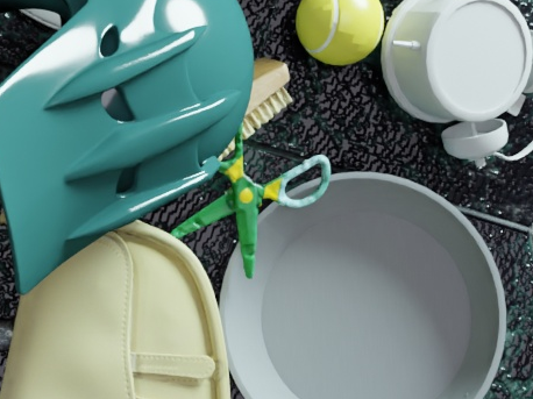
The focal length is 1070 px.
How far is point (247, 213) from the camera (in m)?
0.76
